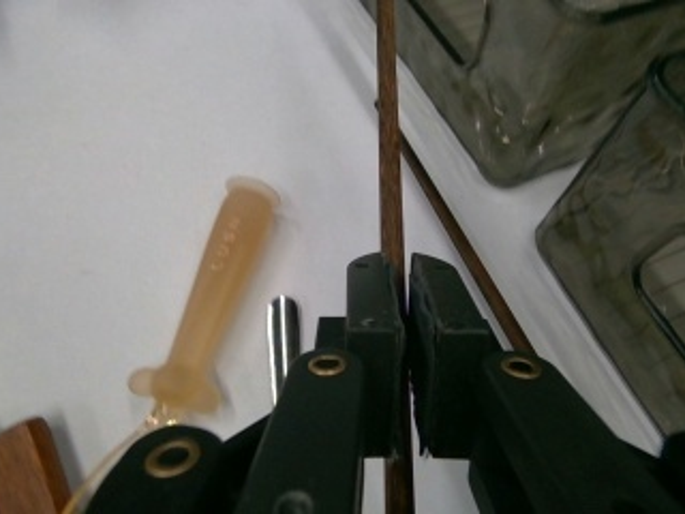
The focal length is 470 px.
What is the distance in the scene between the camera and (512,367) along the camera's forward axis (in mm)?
68

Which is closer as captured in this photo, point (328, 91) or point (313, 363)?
point (313, 363)

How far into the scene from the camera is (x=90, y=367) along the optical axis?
5.98 inches

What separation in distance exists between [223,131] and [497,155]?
0.114m

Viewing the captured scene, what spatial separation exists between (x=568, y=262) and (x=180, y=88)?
7.04 inches

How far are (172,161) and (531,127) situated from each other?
139 millimetres

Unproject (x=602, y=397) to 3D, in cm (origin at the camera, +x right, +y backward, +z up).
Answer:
(8.5, -14.9, -4.6)

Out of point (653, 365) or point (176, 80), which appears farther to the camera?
point (176, 80)

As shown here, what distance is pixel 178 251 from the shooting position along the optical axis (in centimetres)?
17.2

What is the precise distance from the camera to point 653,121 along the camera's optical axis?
10.9 centimetres

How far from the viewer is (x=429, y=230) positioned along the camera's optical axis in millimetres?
177

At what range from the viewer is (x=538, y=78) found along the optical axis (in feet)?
0.464

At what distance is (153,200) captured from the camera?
0.183m

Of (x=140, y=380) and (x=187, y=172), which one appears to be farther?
(x=187, y=172)

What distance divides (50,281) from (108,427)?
0.059m

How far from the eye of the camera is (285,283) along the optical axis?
16.6 centimetres

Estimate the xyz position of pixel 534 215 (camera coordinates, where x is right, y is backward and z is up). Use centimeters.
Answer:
(7.5, -18.0, 1.6)
